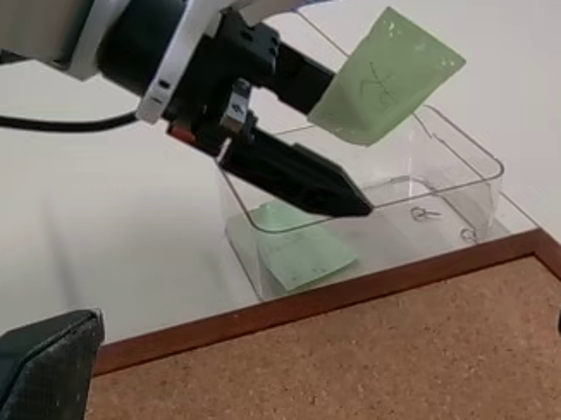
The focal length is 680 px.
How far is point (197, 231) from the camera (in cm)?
43.6
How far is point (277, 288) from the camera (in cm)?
37.1
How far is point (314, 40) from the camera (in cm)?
66.6
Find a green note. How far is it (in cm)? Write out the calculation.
Pixel: (398, 66)
Edges: (346, 60), (413, 109)
Size in pixels = √((413 - 346)² + (109 - 60)²) = 83 px
Physical size ≈ 4.4 cm
Depth = focal length · physical size / size in pixels = 680 · 4.4 / 83 = 36.0 cm
